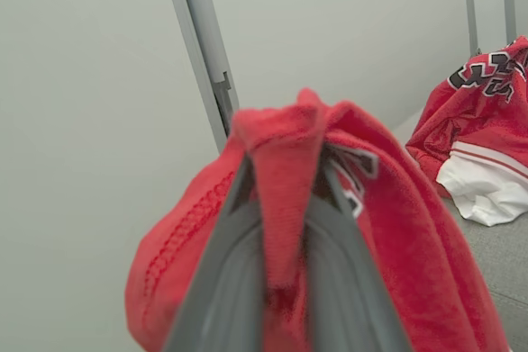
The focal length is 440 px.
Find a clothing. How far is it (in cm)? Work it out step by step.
Location: (490, 146)
Edge pixels: (461, 68), (519, 213)
Span in the image = sqrt((519 - 461)**2 + (213 - 68)**2) = 156 px
Real span ~ 16.7 cm
Depth = focal length * real span / span in the image = 440 * 16.7 / 156 = 47.1 cm
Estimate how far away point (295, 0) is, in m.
0.911
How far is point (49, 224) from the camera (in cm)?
59.8
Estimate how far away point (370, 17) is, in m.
1.107
